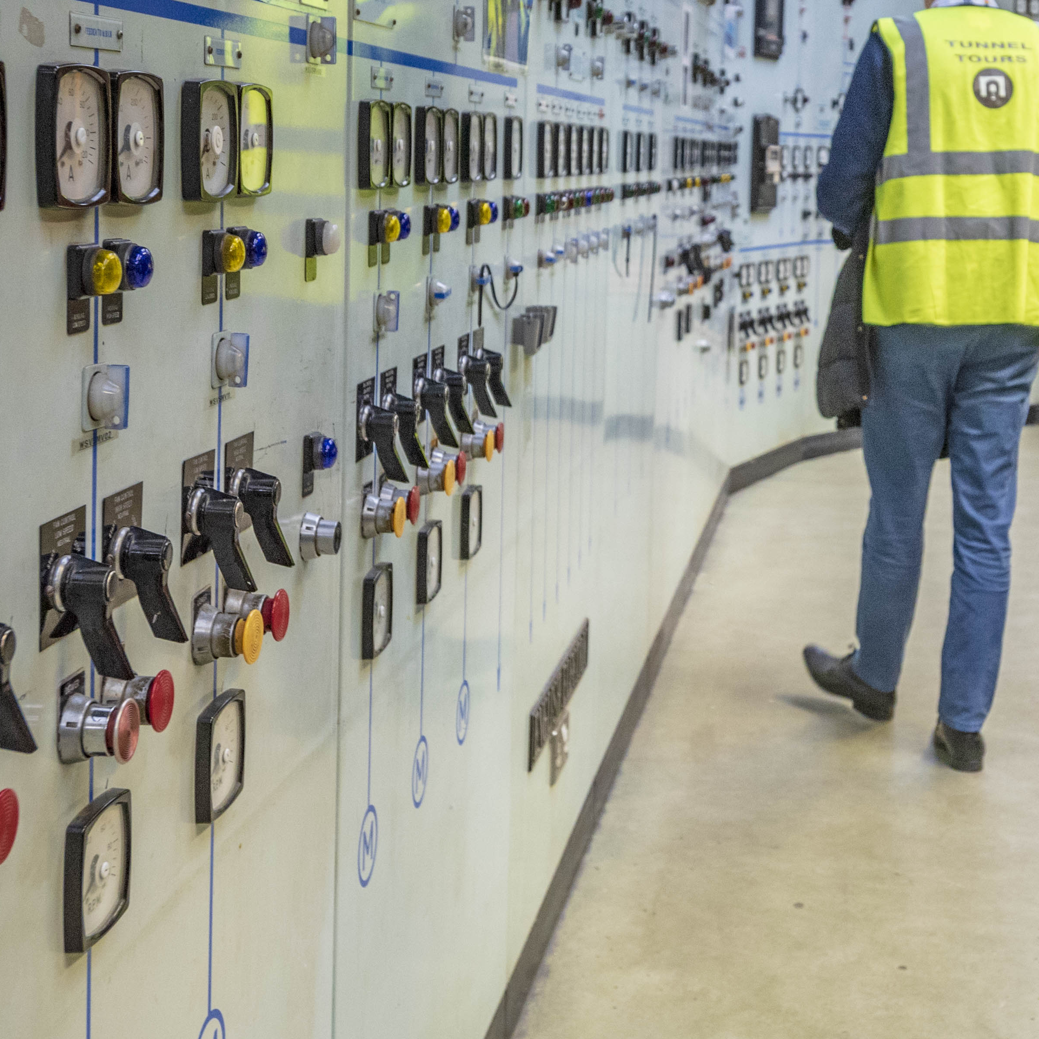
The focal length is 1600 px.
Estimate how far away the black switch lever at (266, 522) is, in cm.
139.3
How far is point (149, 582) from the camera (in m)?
1.168
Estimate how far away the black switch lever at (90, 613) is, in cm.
108.6
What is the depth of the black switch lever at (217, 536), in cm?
130.2
